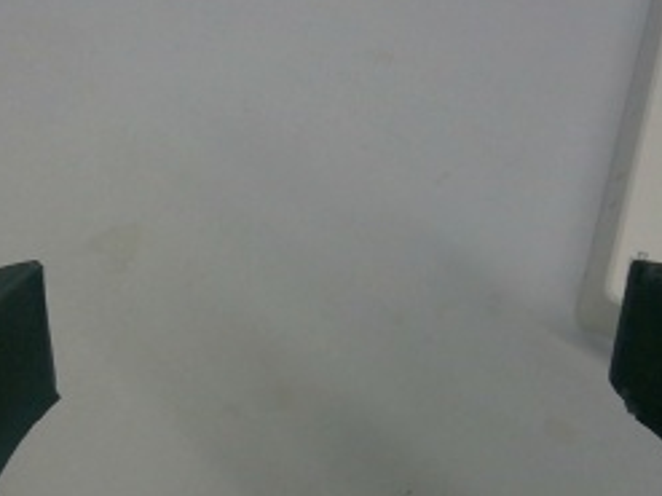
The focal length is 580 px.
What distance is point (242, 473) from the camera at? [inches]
7.2 in

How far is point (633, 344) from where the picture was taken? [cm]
9.1 cm

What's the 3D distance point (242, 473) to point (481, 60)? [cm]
19.6 cm

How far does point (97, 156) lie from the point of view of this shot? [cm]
24.0 cm

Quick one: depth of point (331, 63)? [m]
0.263 m

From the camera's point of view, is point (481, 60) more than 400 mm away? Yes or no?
no

